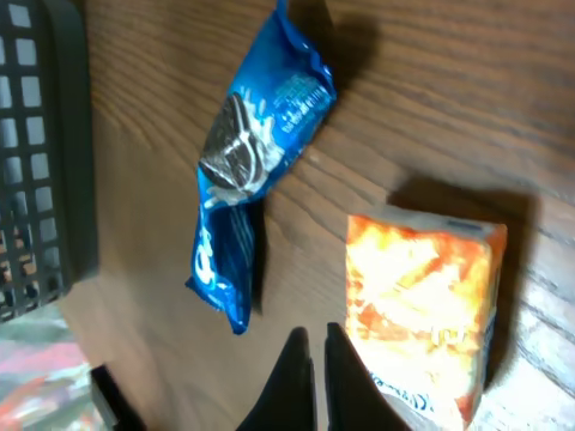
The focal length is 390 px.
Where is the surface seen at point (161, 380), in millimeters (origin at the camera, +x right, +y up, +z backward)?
(-134, -176, -421)

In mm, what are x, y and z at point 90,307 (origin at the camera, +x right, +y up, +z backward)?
(-283, -132, -572)

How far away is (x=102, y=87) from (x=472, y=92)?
1.145ft

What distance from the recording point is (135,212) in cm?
37.5

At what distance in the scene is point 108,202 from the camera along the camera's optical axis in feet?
1.398

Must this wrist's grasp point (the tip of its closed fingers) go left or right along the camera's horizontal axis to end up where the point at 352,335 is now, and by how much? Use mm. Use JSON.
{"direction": "right", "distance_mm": 22}

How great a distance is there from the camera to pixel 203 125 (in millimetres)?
260

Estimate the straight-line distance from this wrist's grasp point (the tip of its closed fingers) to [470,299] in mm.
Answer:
59

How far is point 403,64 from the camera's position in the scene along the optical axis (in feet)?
0.486

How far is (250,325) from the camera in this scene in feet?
0.879

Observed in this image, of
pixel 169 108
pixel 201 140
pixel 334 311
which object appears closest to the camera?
pixel 334 311

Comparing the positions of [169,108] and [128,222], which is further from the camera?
[128,222]

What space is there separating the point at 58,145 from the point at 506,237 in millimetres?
408

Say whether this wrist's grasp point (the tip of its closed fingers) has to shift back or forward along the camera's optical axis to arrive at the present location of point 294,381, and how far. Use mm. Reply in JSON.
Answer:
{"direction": "back", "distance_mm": 30}

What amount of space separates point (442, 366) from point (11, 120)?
15.59 inches

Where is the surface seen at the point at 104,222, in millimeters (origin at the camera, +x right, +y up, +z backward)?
(-204, -7, -445)

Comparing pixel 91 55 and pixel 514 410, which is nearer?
pixel 514 410

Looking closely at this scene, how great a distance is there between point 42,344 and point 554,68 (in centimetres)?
108.6

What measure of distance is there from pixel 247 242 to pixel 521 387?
150mm

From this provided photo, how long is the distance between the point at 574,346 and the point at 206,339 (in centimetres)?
26.2

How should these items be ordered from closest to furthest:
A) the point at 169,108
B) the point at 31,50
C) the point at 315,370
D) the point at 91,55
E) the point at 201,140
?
the point at 315,370, the point at 201,140, the point at 169,108, the point at 31,50, the point at 91,55

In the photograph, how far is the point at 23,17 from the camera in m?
0.335

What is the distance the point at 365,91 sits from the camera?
0.163 meters

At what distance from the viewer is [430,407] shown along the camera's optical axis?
0.136 metres

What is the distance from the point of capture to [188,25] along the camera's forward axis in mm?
249

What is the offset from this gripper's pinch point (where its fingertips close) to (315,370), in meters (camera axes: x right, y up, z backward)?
(0.012, -0.056, -0.131)

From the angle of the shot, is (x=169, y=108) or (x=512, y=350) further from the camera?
(x=169, y=108)
